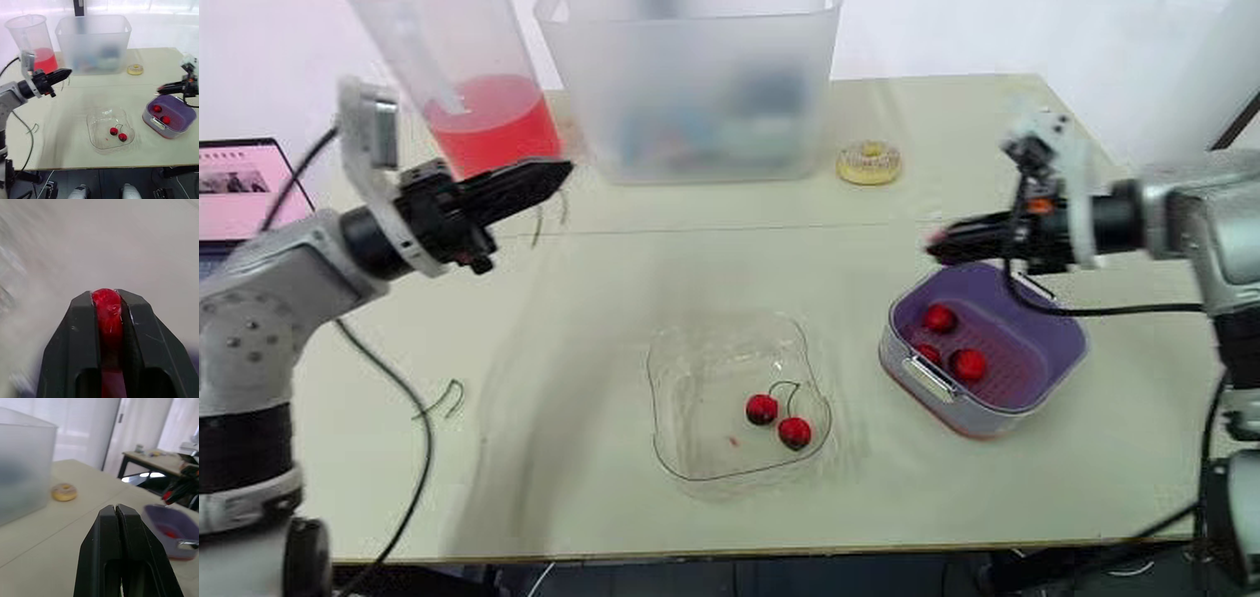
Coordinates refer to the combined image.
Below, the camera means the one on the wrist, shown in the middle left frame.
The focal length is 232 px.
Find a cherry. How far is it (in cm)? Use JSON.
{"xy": [106, 308], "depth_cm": 7.8}
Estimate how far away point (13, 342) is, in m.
0.247
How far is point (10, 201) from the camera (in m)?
0.337
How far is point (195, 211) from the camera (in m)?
0.281
